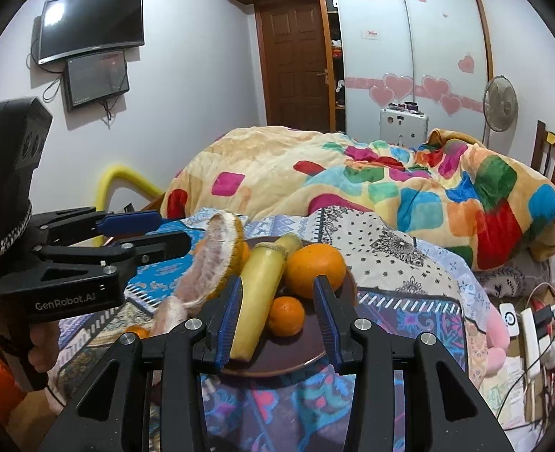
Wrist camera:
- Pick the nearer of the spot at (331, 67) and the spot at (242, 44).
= spot at (331, 67)
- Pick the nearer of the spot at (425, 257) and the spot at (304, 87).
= spot at (425, 257)
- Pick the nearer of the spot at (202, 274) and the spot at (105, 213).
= spot at (105, 213)
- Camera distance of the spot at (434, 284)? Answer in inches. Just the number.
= 8.4
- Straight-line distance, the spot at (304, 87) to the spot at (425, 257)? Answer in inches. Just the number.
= 99.2
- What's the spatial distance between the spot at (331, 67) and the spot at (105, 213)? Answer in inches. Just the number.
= 77.9
